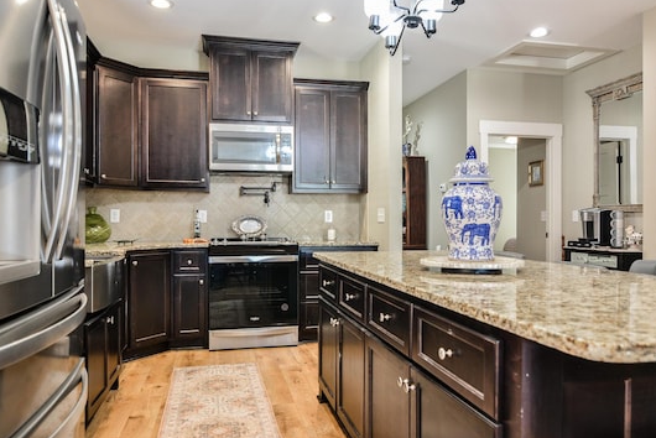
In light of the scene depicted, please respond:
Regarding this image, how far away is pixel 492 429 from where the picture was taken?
3.31 ft

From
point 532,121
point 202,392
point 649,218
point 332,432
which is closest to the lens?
point 332,432

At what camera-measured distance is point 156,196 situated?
4517mm

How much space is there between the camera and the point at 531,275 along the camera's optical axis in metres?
1.71

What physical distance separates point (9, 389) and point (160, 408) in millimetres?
1937

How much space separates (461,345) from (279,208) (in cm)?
375

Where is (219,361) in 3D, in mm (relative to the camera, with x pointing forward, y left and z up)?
(3701, 834, -1104)

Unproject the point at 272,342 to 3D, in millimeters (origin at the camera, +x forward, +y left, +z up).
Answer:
(4121, 472, -1060)

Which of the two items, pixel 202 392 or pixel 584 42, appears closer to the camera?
pixel 202 392

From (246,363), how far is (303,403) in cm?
99

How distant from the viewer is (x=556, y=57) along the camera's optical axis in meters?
5.28

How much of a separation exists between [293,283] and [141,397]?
5.18ft

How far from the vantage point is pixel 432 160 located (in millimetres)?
6411

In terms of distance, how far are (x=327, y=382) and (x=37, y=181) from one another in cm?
194

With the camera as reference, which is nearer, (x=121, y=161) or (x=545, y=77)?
(x=121, y=161)

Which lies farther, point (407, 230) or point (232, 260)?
point (407, 230)

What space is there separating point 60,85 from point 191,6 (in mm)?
2817

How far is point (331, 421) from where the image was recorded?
2544 millimetres

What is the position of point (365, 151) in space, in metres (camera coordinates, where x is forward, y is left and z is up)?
(4.70, -0.37, 0.66)

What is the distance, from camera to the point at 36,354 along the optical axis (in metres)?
1.13

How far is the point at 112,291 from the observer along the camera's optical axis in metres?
2.83

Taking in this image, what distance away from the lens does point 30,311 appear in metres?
1.14

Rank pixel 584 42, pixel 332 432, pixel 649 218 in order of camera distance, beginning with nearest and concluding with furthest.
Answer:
pixel 332 432 → pixel 649 218 → pixel 584 42
